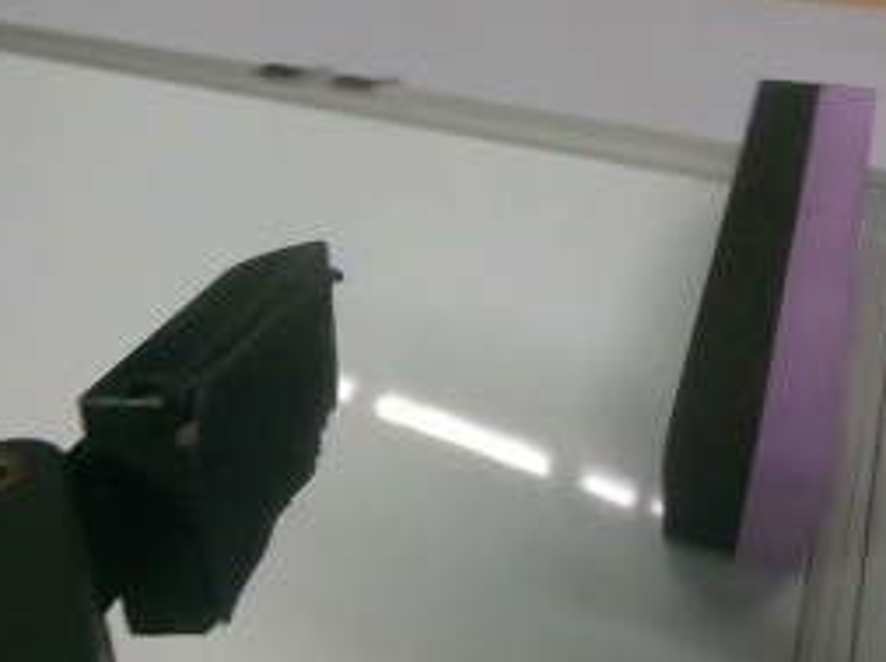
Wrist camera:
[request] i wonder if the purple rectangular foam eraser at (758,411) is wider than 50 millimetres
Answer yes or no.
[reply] no
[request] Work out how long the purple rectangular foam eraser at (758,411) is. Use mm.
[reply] 109 millimetres
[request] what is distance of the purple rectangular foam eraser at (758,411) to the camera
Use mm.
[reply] 133 millimetres
